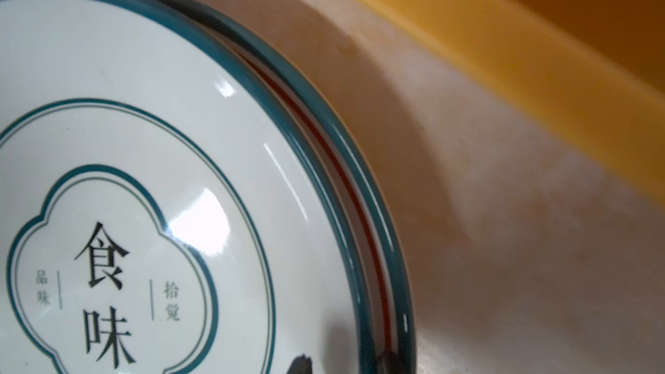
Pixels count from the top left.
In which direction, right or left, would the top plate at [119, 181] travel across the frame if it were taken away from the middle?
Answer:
left
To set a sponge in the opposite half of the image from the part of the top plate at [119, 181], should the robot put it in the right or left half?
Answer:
right
